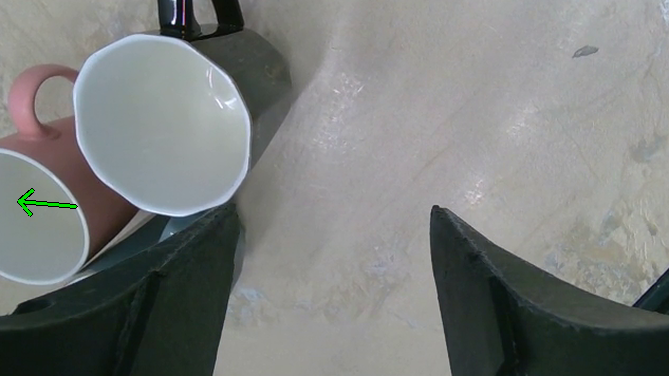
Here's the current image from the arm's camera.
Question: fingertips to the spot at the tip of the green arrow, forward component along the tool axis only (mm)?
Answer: 65 mm.

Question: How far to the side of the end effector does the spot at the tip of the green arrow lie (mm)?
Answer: 184 mm to the left.

